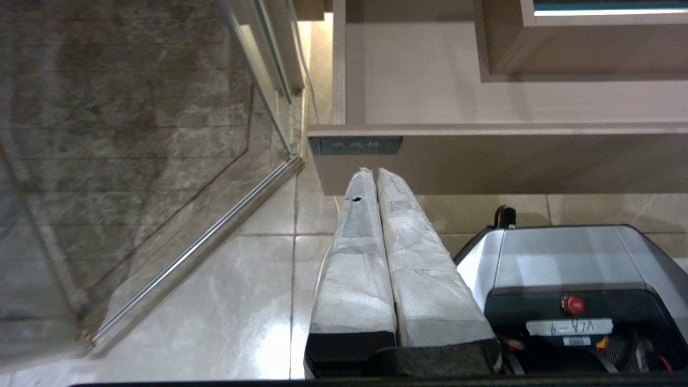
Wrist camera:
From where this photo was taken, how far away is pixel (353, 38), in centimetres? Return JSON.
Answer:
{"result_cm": 60.0}
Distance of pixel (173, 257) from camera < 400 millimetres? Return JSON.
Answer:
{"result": false}
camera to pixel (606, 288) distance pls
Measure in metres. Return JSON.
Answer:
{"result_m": 0.513}
